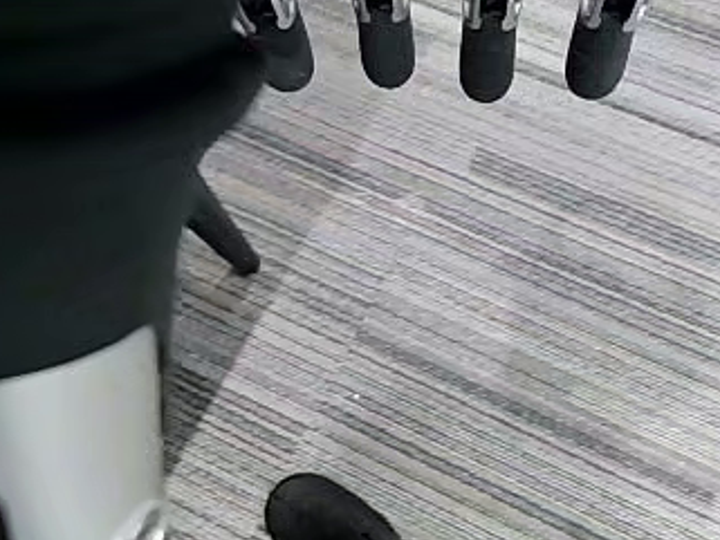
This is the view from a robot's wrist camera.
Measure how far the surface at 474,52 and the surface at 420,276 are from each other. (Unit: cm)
45.6
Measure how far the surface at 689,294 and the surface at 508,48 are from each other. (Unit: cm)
49.5
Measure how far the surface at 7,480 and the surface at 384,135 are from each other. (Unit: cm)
64.0
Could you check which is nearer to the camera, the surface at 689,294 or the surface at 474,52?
surface at 474,52
